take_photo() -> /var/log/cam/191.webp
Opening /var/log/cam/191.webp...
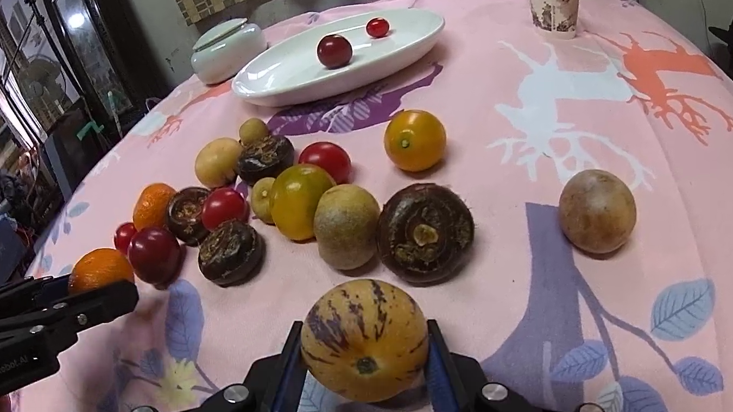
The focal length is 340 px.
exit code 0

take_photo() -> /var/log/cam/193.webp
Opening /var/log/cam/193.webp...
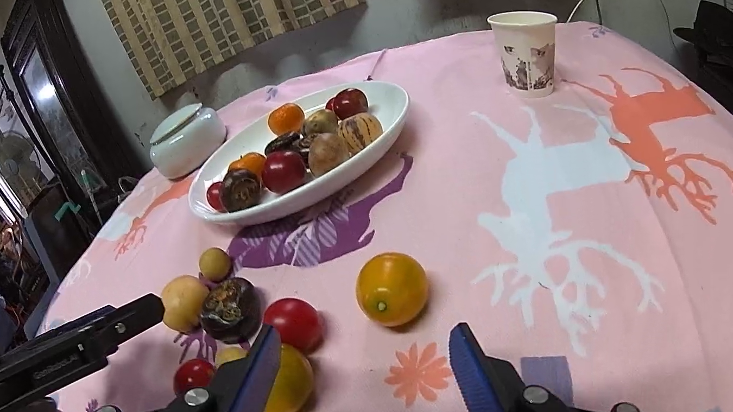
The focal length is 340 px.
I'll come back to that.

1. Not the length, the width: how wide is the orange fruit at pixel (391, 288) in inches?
Approximately 1.5 inches.
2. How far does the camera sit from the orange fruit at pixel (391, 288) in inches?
Approximately 6.2 inches.
